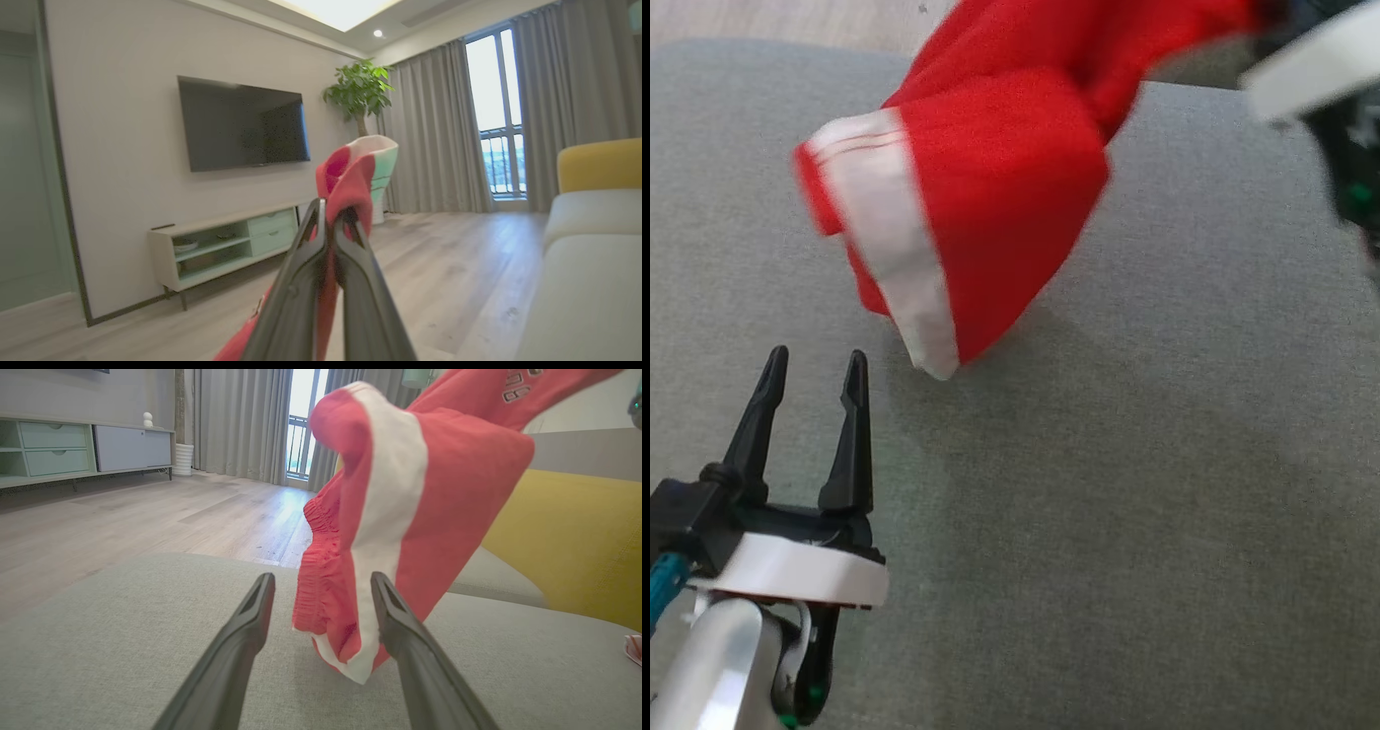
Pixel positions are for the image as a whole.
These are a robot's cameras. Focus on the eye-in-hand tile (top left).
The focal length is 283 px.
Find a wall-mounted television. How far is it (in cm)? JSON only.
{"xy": [241, 123], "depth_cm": 240.8}
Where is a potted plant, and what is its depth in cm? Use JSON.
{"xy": [360, 88], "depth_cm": 315.4}
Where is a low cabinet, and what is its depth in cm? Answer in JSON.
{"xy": [219, 241], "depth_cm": 206.6}
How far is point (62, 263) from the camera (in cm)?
241.1
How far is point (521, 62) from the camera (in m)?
2.863
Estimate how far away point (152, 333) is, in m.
1.515
